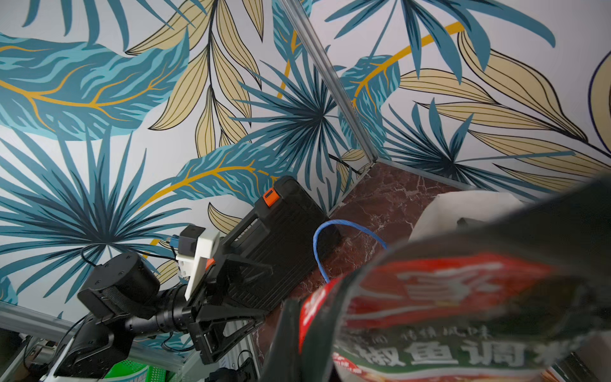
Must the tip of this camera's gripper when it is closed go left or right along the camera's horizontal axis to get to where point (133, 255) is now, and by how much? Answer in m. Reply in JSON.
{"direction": "left", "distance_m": 0.231}

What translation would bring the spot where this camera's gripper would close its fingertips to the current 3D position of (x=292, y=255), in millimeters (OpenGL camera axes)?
(-23, -130, -523)

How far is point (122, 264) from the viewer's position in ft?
0.939

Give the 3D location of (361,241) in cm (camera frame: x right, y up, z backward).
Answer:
(18.5, -15.2, -65.2)

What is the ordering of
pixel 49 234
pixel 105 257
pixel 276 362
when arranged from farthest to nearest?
pixel 105 257, pixel 49 234, pixel 276 362

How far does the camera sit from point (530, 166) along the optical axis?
16.54 inches

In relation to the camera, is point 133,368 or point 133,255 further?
point 133,368

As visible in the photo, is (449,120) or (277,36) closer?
(449,120)

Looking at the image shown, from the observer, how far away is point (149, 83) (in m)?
0.499

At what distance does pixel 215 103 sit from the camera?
573mm

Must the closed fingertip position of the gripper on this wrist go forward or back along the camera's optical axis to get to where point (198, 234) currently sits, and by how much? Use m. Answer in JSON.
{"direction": "forward", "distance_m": 0.200}

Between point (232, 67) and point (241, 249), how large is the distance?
0.447m

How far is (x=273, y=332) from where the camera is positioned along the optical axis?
63.9 cm

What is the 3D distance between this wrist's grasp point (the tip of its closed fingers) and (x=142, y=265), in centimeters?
30.1

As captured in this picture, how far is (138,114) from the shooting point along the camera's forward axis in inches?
20.01

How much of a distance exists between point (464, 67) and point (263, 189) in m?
0.570

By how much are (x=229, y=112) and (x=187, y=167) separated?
7.19 inches

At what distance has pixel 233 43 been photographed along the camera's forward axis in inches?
21.68

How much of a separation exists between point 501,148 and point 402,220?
0.878 feet

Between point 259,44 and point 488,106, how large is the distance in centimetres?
54.1

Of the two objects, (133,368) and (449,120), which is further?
(133,368)

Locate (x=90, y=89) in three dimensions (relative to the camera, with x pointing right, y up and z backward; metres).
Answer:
(-0.449, 0.196, -0.458)

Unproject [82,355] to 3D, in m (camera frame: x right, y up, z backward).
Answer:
(-0.286, -0.206, -0.282)

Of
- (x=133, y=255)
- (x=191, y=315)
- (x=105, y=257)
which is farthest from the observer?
(x=105, y=257)

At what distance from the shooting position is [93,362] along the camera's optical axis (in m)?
0.288

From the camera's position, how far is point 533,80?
12.74 inches

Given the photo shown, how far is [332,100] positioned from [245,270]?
57.6 cm
